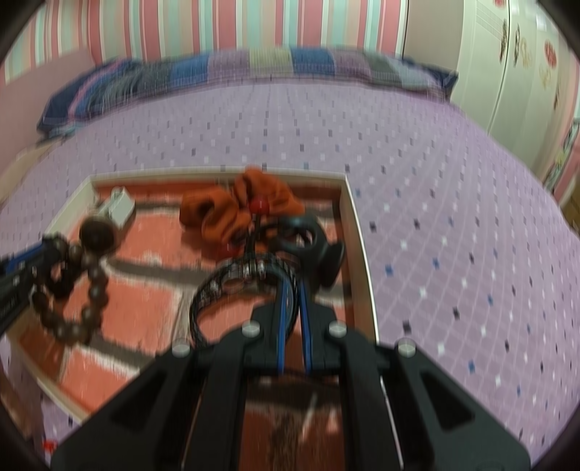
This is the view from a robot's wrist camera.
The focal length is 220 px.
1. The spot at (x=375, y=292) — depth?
The camera is 16.1cm from the spot at (x=375, y=292).
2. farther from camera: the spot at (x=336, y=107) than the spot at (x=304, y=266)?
Yes
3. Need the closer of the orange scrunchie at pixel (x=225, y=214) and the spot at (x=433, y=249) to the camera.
Should be the orange scrunchie at pixel (x=225, y=214).
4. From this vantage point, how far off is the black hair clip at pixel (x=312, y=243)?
Looks like 13.8cm.
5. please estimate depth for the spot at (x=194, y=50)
Depth: 101.0cm.
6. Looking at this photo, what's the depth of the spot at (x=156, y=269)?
I'd say 16.4cm.
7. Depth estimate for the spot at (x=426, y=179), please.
Maybe 26.8cm.
